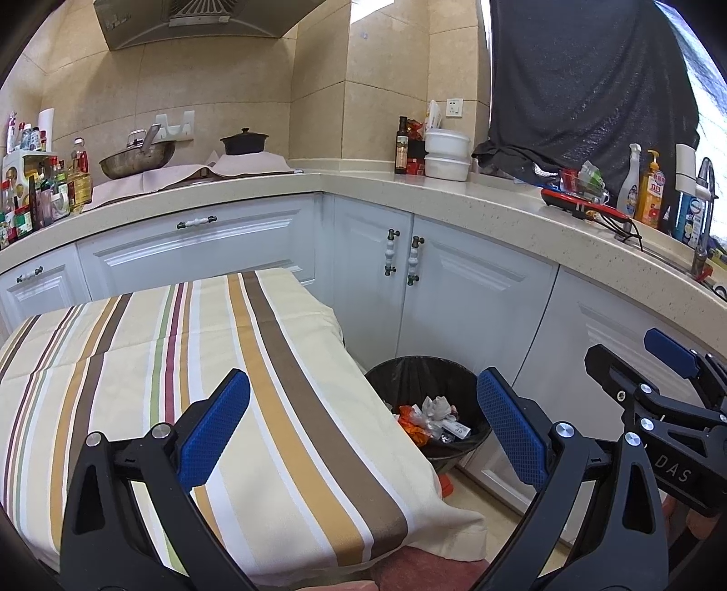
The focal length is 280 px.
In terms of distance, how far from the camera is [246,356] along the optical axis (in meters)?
0.323

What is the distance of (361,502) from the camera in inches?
6.89

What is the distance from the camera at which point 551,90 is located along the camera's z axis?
667 millimetres

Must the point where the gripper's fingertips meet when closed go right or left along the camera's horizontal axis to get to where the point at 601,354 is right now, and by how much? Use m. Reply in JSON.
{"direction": "right", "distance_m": 0.125}

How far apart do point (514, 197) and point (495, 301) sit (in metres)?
0.314

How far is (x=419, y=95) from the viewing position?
101.2 centimetres

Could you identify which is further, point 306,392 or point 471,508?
point 471,508

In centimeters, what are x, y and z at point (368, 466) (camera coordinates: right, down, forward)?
(0.3, 14.6, 20.7)

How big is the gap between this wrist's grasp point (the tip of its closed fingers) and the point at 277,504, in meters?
0.149

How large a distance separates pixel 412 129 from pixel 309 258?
2.122 ft

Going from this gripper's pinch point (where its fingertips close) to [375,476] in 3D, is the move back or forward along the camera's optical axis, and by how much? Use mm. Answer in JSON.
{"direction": "forward", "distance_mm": 67}

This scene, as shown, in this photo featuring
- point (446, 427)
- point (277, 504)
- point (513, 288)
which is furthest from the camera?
point (446, 427)

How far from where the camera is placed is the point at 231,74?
0.891 meters

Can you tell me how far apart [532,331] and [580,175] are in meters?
0.612

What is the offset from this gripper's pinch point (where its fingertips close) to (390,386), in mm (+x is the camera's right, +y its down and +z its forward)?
(57, 164, 452)

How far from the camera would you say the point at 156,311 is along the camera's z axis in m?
0.391

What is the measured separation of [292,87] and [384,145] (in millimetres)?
617

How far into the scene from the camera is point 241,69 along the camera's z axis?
90.8 cm

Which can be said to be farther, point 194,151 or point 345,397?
point 194,151

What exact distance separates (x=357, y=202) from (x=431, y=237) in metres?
0.268

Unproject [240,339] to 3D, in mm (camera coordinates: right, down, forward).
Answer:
(-169, 61, 352)

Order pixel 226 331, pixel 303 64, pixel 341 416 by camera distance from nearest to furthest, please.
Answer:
1. pixel 341 416
2. pixel 226 331
3. pixel 303 64

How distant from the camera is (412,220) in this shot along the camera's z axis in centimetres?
61.7

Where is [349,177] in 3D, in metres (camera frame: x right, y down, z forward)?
(-0.041, -0.316, 0.717)

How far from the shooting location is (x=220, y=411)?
8.4 cm

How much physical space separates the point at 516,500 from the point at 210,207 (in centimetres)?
116.9

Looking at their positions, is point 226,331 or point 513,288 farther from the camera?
point 513,288
